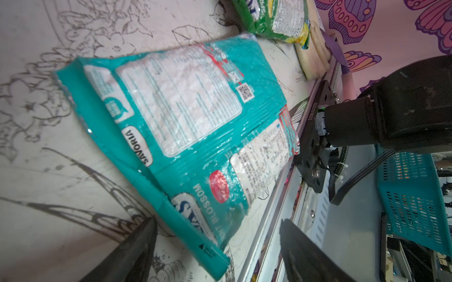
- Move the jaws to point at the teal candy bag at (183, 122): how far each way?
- Correction is 0.8 inches left and 2.2 inches up.
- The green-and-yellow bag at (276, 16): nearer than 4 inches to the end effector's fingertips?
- No
